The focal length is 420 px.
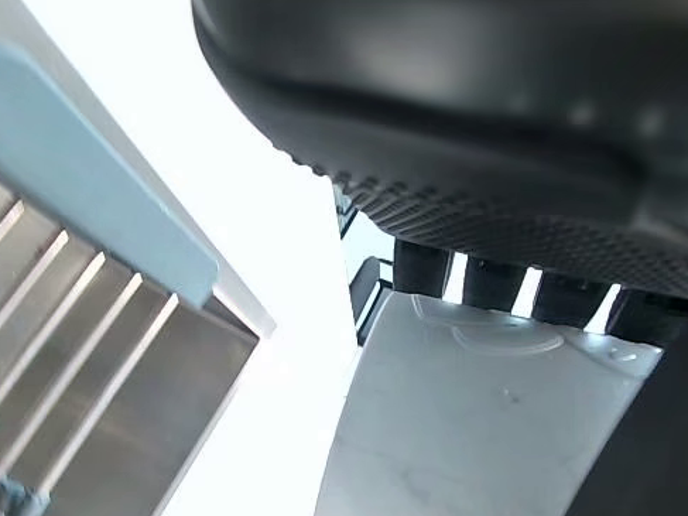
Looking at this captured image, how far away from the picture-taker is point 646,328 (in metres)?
0.10

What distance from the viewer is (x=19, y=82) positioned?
13.0 centimetres

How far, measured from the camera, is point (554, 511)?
0.299ft

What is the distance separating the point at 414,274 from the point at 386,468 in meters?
0.05

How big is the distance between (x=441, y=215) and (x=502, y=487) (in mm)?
72

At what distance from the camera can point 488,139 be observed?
0.05m

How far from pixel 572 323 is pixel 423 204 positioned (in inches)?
2.47

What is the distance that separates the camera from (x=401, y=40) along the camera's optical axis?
0.05 meters

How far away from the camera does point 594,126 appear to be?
0.05m

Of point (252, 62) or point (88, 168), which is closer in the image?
point (252, 62)

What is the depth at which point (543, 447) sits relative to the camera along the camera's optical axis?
95mm

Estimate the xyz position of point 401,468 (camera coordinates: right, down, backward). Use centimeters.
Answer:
(1.5, 5.6, -10.7)

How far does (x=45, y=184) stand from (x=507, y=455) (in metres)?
0.16

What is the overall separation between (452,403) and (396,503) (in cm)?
3.1

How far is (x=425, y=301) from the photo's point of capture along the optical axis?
126 mm

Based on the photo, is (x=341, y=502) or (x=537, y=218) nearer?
(x=537, y=218)

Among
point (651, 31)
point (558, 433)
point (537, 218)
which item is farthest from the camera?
point (558, 433)

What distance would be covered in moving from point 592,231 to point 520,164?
16mm

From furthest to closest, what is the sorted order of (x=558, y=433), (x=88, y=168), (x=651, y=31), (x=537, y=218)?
(x=88, y=168) → (x=558, y=433) → (x=537, y=218) → (x=651, y=31)

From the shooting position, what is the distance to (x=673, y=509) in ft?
0.14

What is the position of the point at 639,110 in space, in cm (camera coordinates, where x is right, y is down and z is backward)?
(3.0, -1.5, -4.4)

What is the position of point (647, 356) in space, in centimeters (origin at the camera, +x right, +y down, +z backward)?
(7.3, 2.4, -9.7)
